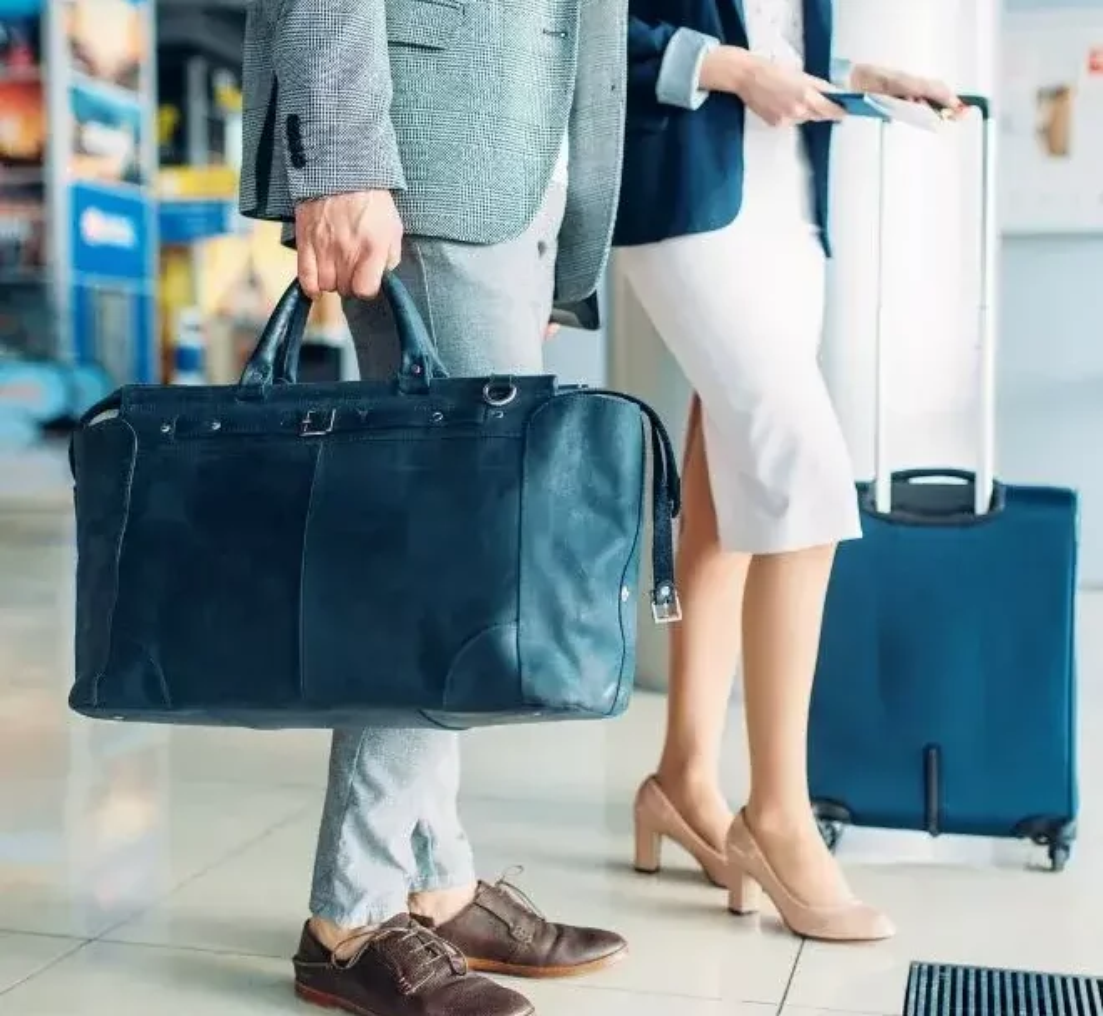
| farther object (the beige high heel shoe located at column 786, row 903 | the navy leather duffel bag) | The beige high heel shoe |
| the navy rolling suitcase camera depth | 3.16 m |
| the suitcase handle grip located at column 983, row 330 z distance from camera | 3.27 m |
